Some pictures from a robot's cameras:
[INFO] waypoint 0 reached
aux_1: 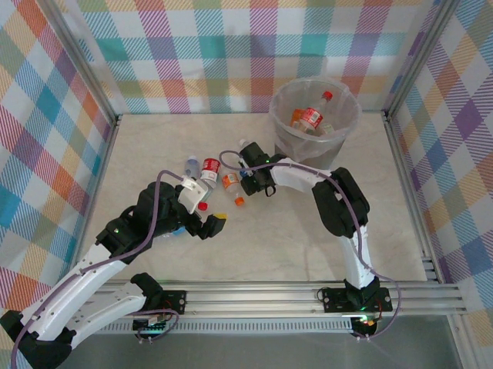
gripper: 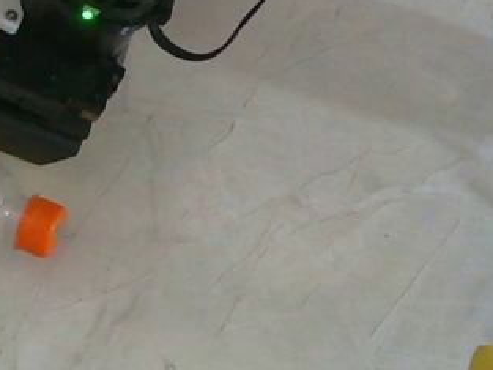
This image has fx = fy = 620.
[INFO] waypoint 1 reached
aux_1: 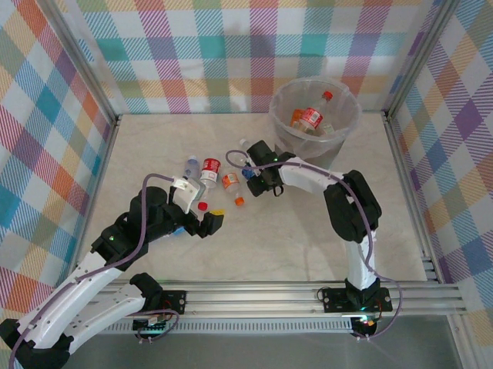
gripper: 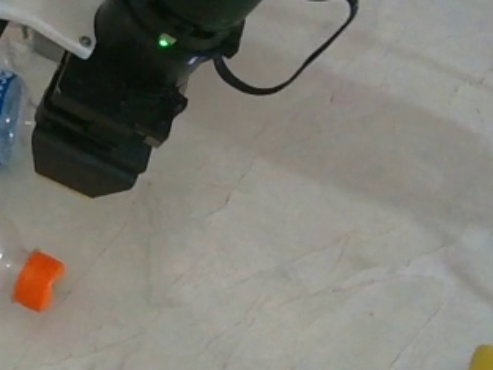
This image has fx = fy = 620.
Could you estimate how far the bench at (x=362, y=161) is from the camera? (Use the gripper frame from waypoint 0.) 41.4 cm
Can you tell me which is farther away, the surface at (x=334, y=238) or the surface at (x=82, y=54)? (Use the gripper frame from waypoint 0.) The surface at (x=334, y=238)
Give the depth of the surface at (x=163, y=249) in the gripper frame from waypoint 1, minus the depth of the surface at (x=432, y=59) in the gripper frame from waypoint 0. -7.4 cm
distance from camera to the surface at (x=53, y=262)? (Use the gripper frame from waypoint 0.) 34.2 cm
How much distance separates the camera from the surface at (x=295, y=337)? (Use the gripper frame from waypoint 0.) 34.8 cm
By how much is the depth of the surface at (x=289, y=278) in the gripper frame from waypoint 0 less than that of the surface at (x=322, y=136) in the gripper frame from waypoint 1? 11.8 cm
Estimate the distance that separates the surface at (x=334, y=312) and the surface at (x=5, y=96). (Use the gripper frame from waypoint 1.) 24.1 cm
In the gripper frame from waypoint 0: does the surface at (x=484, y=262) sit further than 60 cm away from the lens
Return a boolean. False
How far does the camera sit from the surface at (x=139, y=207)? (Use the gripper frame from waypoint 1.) 40.9 cm
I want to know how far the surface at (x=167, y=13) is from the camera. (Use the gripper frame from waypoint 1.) 24.7 cm
